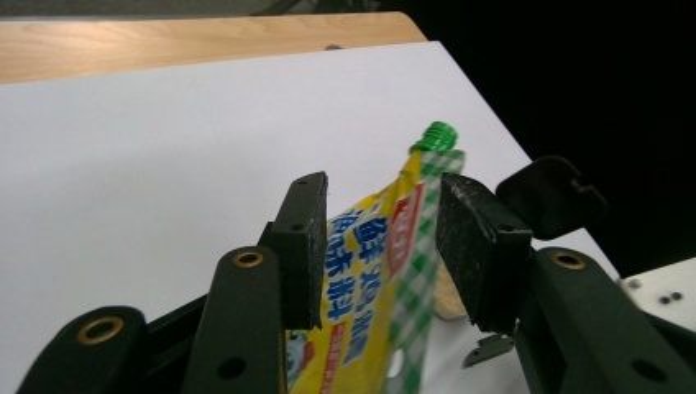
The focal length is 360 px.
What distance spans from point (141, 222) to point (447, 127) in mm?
228

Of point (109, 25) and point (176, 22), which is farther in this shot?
point (176, 22)

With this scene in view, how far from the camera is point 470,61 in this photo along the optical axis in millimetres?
763

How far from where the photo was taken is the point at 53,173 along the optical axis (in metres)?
0.25

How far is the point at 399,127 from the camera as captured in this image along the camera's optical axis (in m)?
0.47

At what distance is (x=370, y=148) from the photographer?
42.5 centimetres

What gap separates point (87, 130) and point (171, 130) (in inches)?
2.39

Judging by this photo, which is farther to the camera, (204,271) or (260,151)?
(260,151)

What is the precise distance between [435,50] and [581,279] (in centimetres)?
63.3

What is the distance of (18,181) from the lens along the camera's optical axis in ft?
0.79

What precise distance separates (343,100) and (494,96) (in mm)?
484

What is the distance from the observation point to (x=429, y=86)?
1.824 ft

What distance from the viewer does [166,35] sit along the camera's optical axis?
0.38m

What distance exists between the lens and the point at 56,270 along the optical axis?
22.7 centimetres

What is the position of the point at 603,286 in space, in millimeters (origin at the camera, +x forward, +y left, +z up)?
(63, -46, -16)

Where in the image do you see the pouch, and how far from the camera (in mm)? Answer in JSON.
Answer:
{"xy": [386, 271], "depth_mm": 154}

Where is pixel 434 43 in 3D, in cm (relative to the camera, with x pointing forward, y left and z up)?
(63.4, -15.8, 27.3)

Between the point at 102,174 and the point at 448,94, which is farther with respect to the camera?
the point at 448,94
